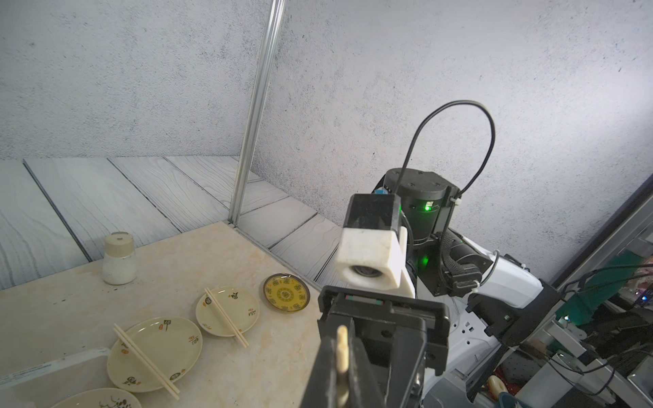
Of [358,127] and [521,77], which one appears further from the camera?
[358,127]

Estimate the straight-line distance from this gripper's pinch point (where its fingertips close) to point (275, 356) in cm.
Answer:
55.2

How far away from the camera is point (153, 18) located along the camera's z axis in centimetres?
46.9

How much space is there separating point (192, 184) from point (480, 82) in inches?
33.78

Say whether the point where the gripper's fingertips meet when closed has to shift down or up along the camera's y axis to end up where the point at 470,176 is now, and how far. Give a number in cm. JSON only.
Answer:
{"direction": "up", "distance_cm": 14.9}

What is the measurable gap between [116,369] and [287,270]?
1.559 ft

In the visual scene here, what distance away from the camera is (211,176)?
79.2 centimetres

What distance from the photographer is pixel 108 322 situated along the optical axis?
0.47 metres

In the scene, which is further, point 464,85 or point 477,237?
point 477,237

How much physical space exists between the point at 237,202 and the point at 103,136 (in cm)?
44.3

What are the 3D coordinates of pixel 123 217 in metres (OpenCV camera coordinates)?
(-0.557, 0.002, 0.601)

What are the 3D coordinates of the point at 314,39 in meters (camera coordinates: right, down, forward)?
(-0.059, -0.496, 0.683)

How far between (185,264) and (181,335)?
22.7 centimetres

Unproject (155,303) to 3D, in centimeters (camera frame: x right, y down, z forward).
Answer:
(-42.8, 19.3, 54.3)

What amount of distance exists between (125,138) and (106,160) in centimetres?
6.2

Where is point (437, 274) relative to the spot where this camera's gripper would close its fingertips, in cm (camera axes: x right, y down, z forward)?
(11.2, 0.9, 15.5)

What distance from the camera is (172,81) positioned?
1.828ft

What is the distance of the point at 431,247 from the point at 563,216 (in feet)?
1.74

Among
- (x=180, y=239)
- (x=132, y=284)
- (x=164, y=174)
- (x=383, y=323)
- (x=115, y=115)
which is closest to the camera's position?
(x=383, y=323)

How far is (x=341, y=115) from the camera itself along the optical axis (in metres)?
0.70

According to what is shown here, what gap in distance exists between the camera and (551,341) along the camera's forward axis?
585mm

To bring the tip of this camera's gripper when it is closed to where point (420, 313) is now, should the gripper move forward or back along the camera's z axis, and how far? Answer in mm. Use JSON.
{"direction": "forward", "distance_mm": 75}

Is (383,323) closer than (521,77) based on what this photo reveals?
Yes

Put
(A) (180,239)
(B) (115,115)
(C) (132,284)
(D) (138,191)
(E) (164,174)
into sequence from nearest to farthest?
(B) (115,115)
(C) (132,284)
(D) (138,191)
(E) (164,174)
(A) (180,239)

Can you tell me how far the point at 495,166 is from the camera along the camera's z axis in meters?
0.58

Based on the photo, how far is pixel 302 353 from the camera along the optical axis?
23.23 inches

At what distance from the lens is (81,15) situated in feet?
1.28
